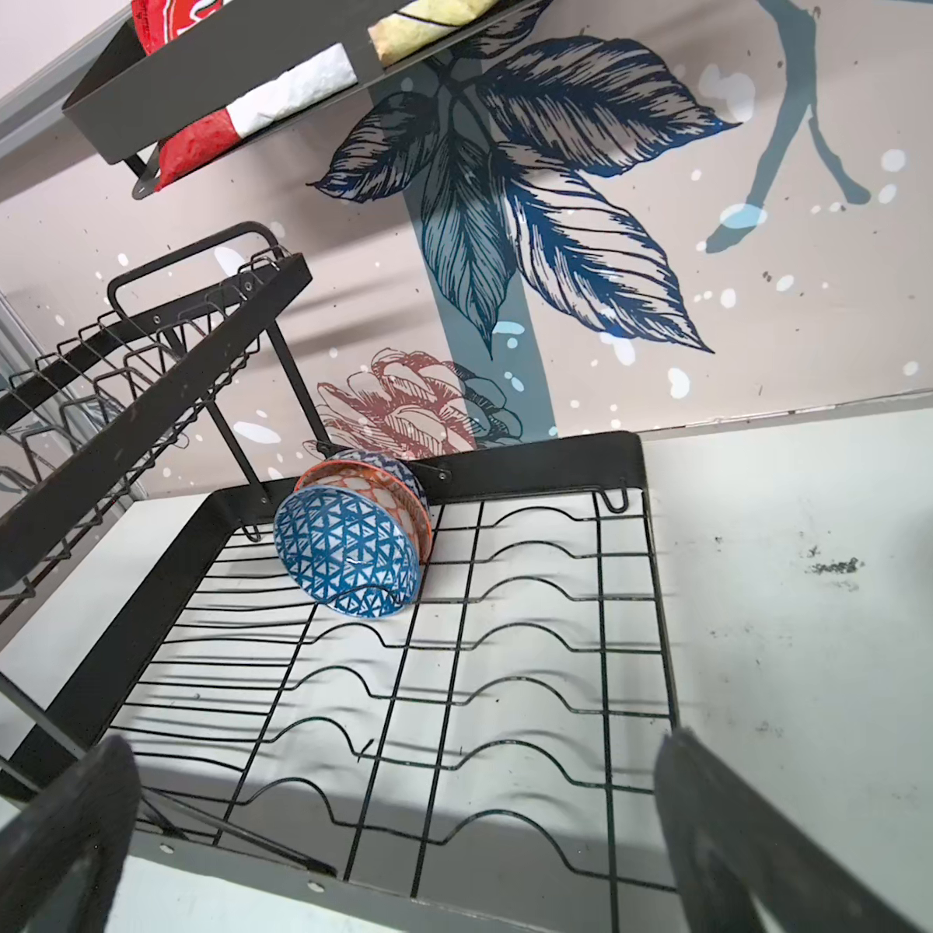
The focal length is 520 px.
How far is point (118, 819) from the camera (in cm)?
8.8
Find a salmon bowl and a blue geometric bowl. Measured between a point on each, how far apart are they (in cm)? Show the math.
Salmon bowl: at (363, 476), depth ≈ 38.0 cm
Blue geometric bowl: at (347, 557), depth ≈ 40.3 cm
Gap in the image plane ≈ 6.0 cm
Depth gap = 40.3 - 38.0 = 2.3 cm
Straight-line distance = √(gap in the image plane² + depth gap²) = √(6.0² + 2.3²) = 6.4 cm
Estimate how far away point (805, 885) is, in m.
0.061
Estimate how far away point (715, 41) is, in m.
0.348
